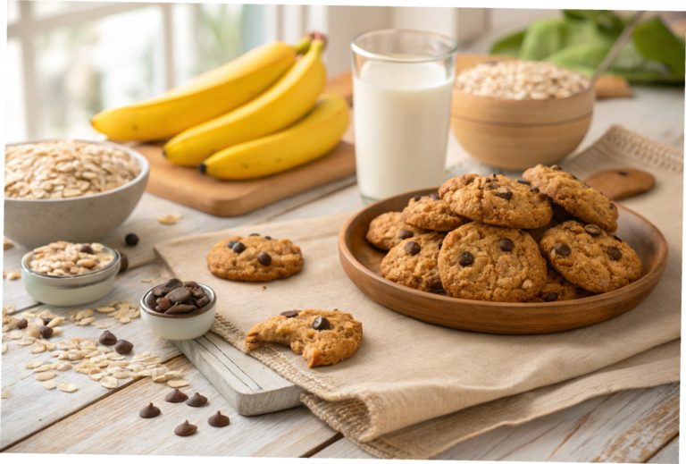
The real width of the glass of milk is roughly 3.1 inches.
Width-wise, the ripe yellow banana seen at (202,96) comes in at 1.6 inches.
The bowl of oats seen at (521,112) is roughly 4.8 inches across.
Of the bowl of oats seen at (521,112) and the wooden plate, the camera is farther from the bowl of oats.
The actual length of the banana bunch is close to 8.9 inches.
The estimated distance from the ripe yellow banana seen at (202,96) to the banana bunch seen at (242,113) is 1.8 inches.
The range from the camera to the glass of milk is 33.6 inches.
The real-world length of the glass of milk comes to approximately 5.3 inches.
